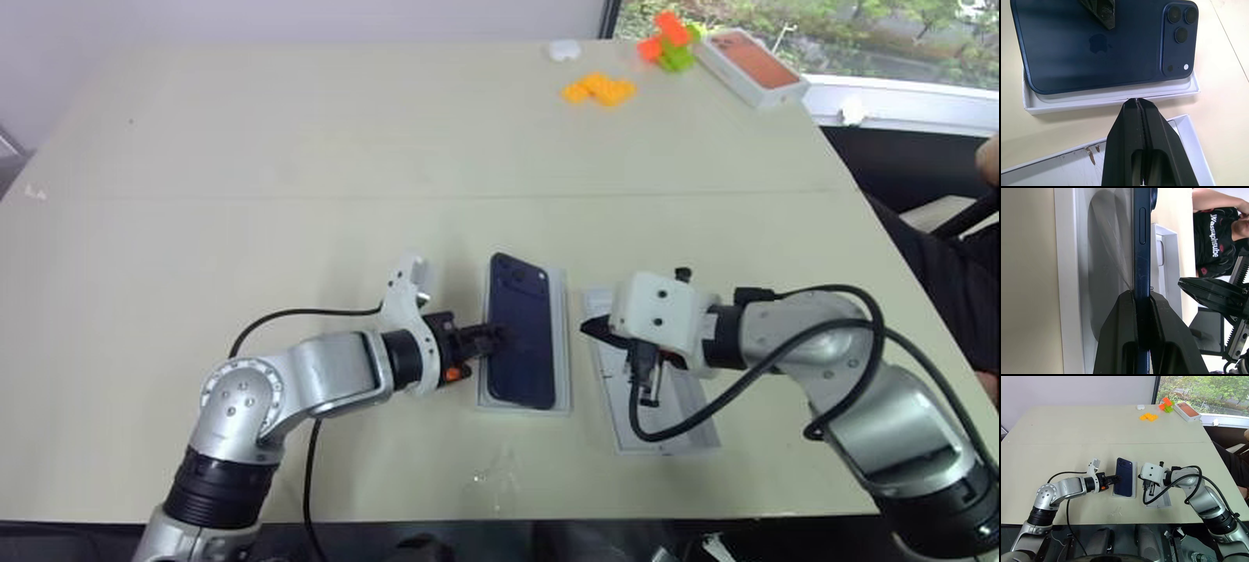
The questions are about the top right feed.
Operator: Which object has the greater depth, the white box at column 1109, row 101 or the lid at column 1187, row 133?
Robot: the lid
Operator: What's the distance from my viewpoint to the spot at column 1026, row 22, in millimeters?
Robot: approx. 108 millimeters
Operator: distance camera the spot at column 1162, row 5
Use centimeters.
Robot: approx. 13.8 centimeters
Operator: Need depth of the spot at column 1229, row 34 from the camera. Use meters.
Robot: approx. 0.256 meters
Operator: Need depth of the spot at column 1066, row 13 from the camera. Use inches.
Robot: approx. 4.5 inches
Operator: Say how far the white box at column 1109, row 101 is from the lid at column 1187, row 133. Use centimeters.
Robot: approx. 8.8 centimeters
